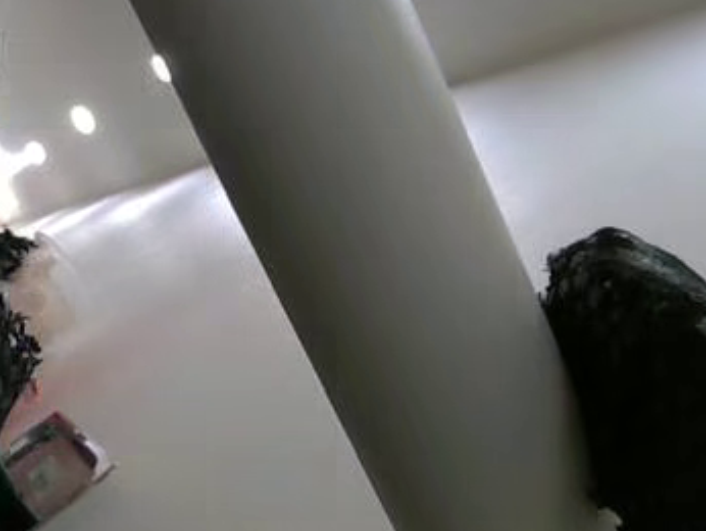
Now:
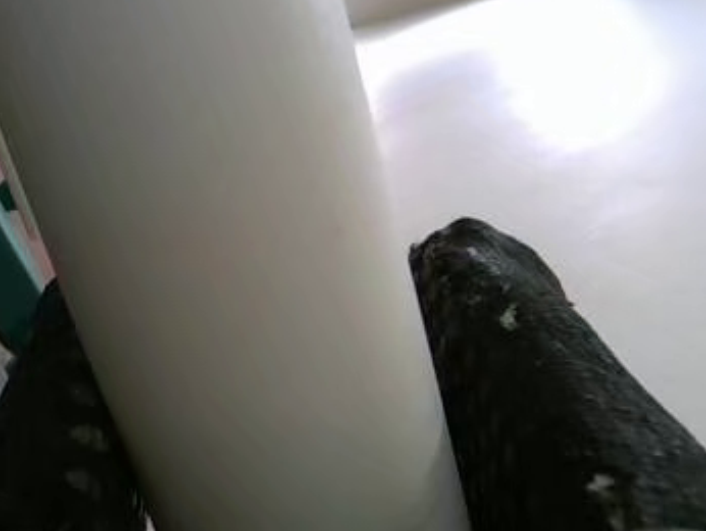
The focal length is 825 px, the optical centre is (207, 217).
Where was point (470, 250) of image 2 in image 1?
on the gripper
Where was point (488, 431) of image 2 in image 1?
on the gripper
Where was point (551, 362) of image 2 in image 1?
on the gripper
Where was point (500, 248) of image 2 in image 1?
on the gripper
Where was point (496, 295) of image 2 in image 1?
on the gripper
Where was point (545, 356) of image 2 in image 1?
on the gripper
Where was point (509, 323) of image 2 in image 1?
on the gripper
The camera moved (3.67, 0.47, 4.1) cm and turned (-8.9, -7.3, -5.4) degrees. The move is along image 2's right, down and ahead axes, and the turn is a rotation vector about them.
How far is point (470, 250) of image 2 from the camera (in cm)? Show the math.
Same point in image 1: it moves with the camera, so can't triangulate
Depth by eye ≈ 7.9 cm
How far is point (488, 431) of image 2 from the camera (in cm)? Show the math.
Same point in image 1: it moves with the camera, so can't triangulate
Depth by eye ≈ 6.3 cm
